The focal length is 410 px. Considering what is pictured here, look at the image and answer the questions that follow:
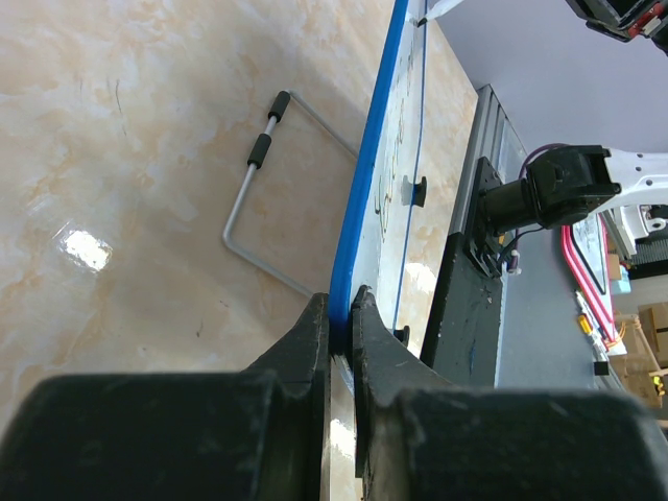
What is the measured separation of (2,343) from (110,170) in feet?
0.309

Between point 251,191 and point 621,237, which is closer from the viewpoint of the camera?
point 251,191

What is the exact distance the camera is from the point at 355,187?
0.130 metres

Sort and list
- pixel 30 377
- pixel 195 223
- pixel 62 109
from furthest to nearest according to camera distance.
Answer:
pixel 195 223
pixel 62 109
pixel 30 377

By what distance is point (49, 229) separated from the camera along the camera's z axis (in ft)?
0.605

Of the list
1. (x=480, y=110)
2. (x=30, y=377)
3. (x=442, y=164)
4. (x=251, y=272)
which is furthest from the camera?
(x=480, y=110)

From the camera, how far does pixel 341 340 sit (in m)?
0.109

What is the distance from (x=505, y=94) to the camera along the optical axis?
74.2 cm

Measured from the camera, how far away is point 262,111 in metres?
0.304

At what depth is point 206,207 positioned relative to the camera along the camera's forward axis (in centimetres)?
24.9

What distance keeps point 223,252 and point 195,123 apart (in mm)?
84

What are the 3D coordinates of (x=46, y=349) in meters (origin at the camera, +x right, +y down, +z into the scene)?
(-0.126, 0.042, 0.173)

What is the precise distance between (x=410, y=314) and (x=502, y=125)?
515mm

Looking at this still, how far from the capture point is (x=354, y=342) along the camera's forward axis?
0.094m

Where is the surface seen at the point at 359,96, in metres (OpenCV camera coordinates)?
(0.020, -0.156, 0.410)

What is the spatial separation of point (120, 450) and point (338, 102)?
38.1 centimetres

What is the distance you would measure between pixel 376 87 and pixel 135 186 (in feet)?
0.469

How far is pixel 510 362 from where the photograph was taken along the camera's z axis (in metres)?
0.520

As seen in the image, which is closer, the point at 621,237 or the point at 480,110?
the point at 480,110

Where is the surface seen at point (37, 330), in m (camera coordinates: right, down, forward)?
(-0.129, 0.034, 0.172)

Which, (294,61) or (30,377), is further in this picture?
(294,61)

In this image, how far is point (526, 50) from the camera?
674mm

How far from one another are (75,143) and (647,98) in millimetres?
835
